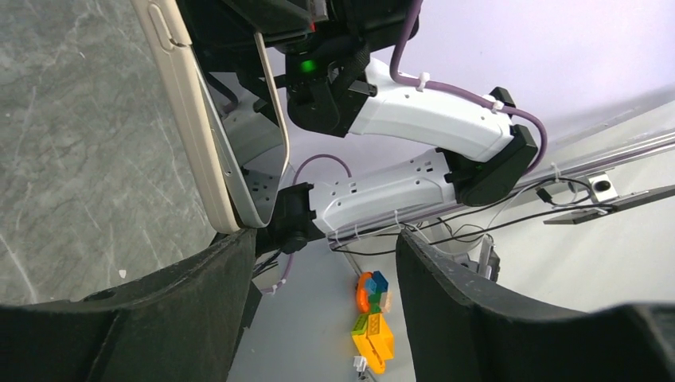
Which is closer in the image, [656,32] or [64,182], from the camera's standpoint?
[64,182]

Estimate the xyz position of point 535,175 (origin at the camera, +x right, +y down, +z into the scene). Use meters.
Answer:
(0.427, -0.038, 0.734)

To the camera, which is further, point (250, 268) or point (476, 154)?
point (476, 154)

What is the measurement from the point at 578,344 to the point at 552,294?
54.11 inches

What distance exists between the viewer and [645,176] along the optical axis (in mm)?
861

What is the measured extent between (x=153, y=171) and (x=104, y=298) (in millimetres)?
419

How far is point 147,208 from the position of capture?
41.9cm

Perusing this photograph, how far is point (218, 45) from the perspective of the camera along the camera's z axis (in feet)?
0.52

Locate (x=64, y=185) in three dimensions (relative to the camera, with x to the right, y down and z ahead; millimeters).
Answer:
(-271, -8, 338)

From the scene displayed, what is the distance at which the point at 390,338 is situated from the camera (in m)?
0.88

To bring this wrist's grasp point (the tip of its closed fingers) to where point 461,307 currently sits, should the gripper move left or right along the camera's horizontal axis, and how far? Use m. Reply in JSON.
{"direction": "right", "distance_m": 0.032}

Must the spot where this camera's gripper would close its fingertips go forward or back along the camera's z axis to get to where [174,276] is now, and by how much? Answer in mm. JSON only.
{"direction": "back", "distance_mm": 60}

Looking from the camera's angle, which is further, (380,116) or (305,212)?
(305,212)

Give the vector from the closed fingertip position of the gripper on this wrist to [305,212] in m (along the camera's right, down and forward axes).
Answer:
(-0.038, 0.009, 0.338)

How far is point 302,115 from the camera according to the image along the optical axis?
29.2 centimetres

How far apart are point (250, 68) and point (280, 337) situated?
0.49 m

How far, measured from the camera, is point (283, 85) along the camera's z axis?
0.903 ft

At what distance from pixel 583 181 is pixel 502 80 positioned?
273mm

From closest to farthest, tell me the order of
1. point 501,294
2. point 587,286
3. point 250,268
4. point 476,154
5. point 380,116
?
point 501,294 < point 250,268 < point 380,116 < point 476,154 < point 587,286

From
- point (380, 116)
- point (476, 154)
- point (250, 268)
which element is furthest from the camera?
point (476, 154)

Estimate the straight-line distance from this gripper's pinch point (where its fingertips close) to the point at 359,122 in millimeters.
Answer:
192

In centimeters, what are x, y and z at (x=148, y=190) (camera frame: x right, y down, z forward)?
(-23.6, -0.3, 42.8)

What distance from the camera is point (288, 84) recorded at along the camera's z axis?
27.4 centimetres

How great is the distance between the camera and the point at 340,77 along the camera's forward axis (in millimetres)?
275

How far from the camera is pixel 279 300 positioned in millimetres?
605

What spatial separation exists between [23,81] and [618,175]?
115.9cm

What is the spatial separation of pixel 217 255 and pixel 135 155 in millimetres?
392
